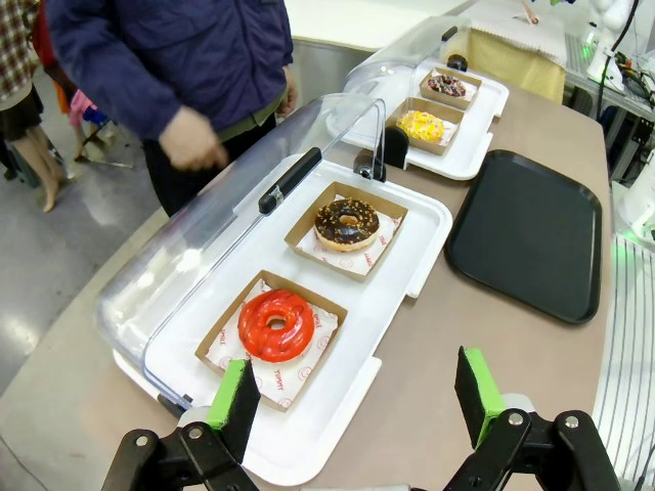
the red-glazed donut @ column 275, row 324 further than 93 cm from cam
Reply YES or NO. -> NO
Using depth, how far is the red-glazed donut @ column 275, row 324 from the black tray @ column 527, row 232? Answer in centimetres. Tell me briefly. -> Looks like 43.0 cm.
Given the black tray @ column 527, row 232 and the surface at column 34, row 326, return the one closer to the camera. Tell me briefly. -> The black tray @ column 527, row 232 sits closer.
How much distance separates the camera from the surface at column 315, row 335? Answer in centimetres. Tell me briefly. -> Roughly 44.4 cm.
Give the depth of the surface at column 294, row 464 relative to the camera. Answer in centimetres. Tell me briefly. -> Estimated at 34.4 cm.
